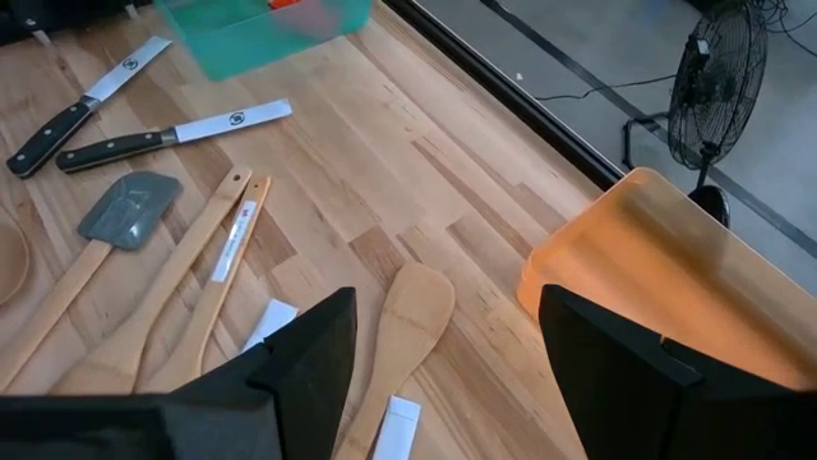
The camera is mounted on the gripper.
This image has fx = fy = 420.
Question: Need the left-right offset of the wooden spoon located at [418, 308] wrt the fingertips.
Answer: Left by 1.0 centimeters

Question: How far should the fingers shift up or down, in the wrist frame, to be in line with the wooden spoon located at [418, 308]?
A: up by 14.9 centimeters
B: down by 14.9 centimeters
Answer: B: down by 14.9 centimeters

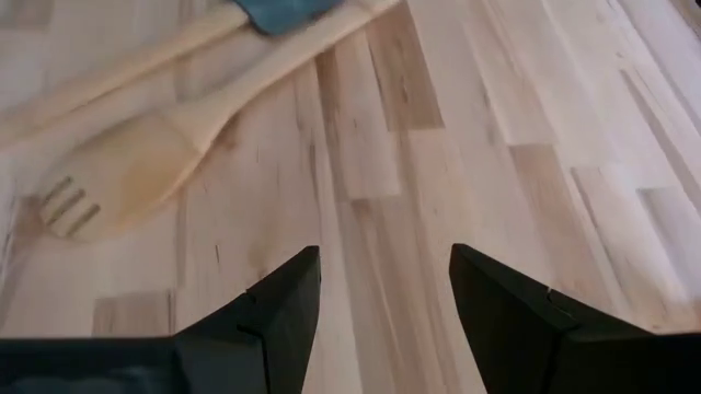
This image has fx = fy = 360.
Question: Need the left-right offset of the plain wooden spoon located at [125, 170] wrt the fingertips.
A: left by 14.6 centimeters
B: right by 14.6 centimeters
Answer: A: left by 14.6 centimeters

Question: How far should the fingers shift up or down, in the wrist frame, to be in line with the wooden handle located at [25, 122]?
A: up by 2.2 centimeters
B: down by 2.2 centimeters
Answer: A: up by 2.2 centimeters

